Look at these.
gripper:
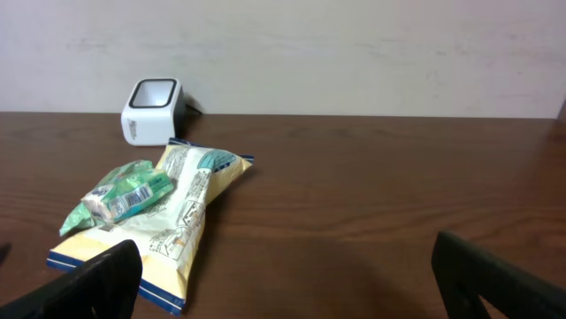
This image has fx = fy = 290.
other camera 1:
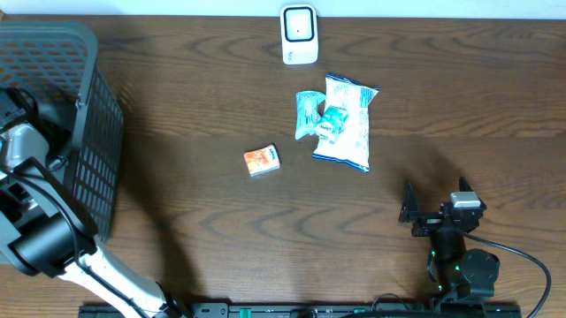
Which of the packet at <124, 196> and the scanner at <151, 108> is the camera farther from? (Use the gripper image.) The scanner
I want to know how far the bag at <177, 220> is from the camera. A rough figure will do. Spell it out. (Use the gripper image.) Twenty-eight centimetres
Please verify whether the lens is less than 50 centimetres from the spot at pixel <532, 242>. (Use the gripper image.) Yes
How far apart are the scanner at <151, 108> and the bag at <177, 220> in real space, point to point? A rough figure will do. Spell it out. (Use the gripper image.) Twenty-seven centimetres
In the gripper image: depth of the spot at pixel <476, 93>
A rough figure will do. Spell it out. Fifty-six centimetres
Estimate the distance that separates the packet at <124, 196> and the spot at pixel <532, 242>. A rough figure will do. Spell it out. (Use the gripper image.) Forty-three centimetres
